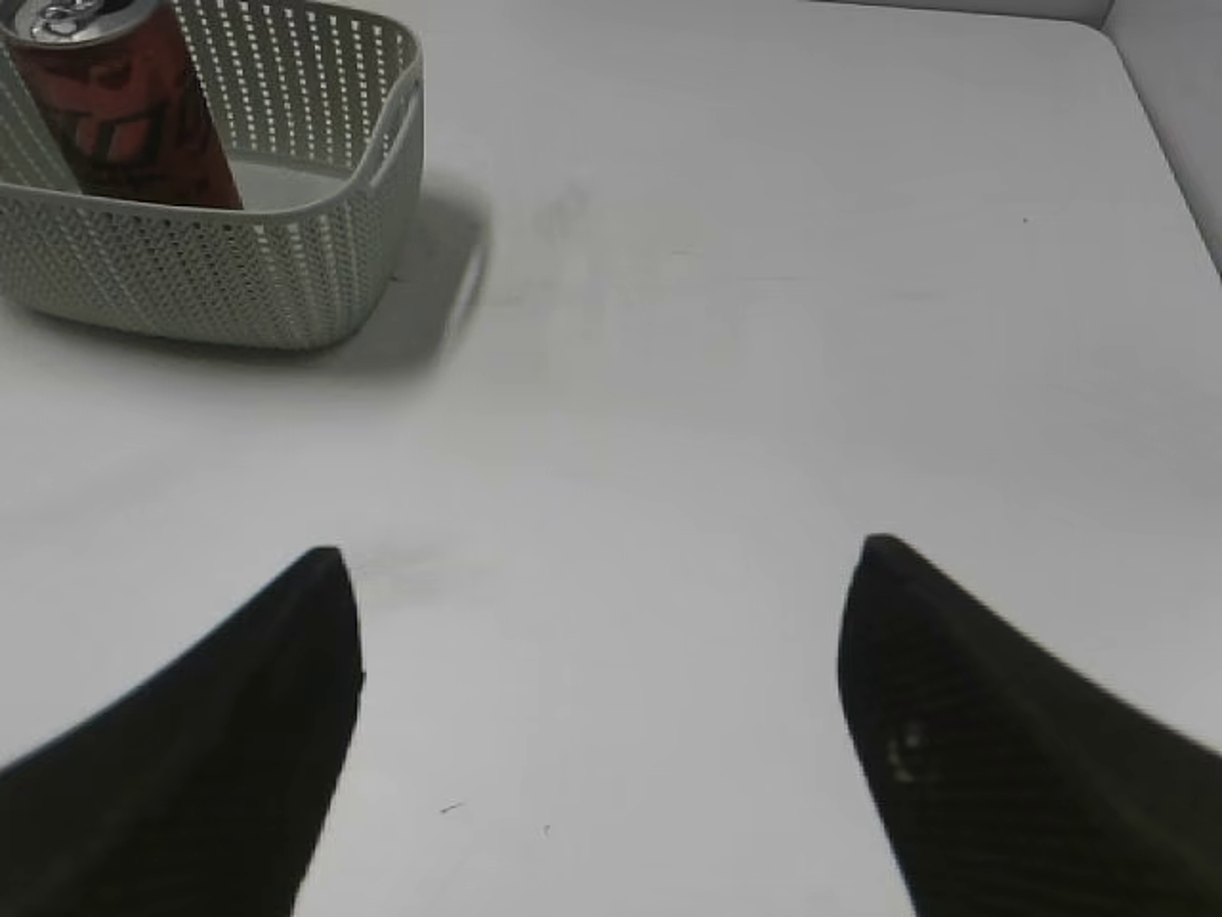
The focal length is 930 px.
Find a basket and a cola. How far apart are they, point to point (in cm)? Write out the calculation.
Basket: at (231, 268), depth ~ 34.5 cm
Cola: at (125, 96), depth ~ 33.8 cm
Offset in the image plane ~ 7.0 cm
Depth offset = 34.5 - 33.8 = 0.7 cm
Straight-line distance = sqrt(offset in the image plane**2 + depth offset**2) = sqrt(7.0**2 + 0.7**2) = 7.0 cm
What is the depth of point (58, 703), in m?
0.314
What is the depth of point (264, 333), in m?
0.387
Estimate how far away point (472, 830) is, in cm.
29.3
